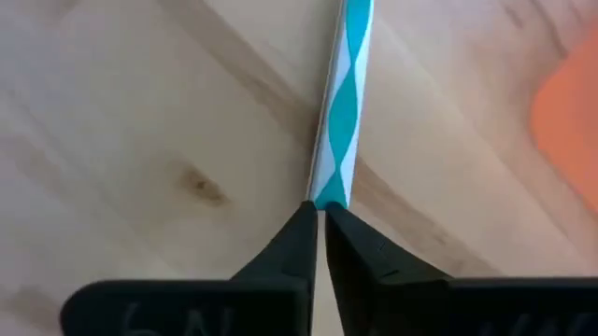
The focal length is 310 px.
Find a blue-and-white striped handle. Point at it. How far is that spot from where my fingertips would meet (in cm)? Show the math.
Where the fingertips would meet: pixel (326, 217), depth ≈ 10.9 cm
Blue-and-white striped handle: pixel (338, 111), depth ≈ 10.5 cm
Forward = object depth - fingertip depth = 10.5 - 10.9 = -0.4 cm
Right of the fingertips ≈ 0.4 cm
Down from the fingertips ≈ -3.7 cm
Total distance = √(forward² + right² + down²) = √((-0.4)² + 0.4² + (-3.7)²) = 3.7 cm
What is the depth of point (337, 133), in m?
0.105
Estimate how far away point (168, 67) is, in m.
0.100
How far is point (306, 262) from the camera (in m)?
0.064
